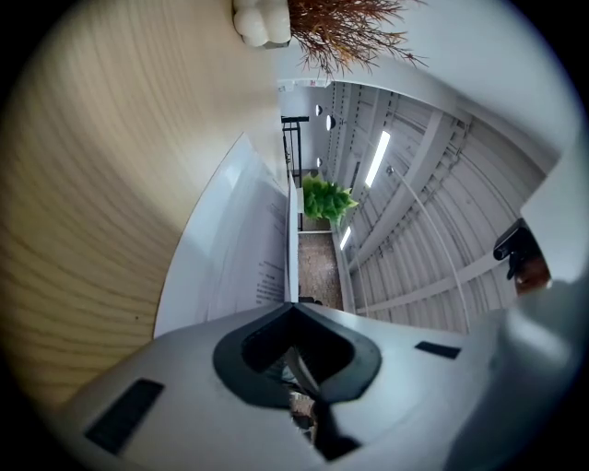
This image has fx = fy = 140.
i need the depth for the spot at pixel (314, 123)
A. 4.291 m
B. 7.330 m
A
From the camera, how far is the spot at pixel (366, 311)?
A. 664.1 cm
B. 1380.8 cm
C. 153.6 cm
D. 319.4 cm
D
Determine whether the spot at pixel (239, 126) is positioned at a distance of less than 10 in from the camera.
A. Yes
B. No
A
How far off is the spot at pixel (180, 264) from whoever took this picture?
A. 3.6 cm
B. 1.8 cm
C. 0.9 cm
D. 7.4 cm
D
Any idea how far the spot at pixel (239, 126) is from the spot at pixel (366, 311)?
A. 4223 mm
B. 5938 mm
A
